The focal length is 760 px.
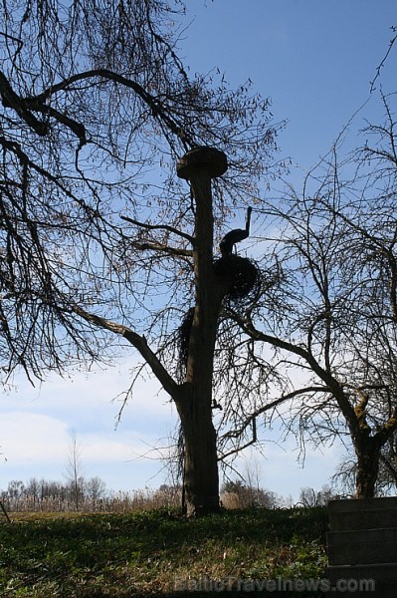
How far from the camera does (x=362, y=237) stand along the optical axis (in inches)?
363

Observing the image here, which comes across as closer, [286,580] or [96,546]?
[286,580]

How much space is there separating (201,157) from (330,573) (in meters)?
6.17

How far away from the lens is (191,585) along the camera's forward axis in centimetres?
638

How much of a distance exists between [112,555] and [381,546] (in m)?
3.04

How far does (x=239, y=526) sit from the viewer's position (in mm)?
8273

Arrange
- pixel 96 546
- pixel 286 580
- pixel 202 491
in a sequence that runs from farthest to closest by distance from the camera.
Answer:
1. pixel 202 491
2. pixel 96 546
3. pixel 286 580

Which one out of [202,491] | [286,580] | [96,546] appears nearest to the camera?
[286,580]

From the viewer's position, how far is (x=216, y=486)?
9.95 m

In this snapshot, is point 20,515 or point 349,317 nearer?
point 349,317

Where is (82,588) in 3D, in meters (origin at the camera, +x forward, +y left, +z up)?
(6.84, 1.05, -2.60)

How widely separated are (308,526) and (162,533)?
174 cm

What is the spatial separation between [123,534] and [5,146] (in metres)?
4.50

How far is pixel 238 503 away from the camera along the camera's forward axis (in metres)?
11.5

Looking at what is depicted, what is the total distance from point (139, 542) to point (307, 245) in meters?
4.52

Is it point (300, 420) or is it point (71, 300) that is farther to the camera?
point (300, 420)

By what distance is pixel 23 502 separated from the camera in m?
13.7

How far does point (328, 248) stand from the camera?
9906 mm

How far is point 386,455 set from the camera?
13.2 meters

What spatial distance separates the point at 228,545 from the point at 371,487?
3205mm

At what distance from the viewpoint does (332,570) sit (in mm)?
5664

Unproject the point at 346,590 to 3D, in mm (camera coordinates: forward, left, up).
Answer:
(5594, -1089, -2137)

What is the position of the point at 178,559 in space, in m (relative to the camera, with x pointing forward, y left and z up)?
(7.29, 0.19, -2.49)
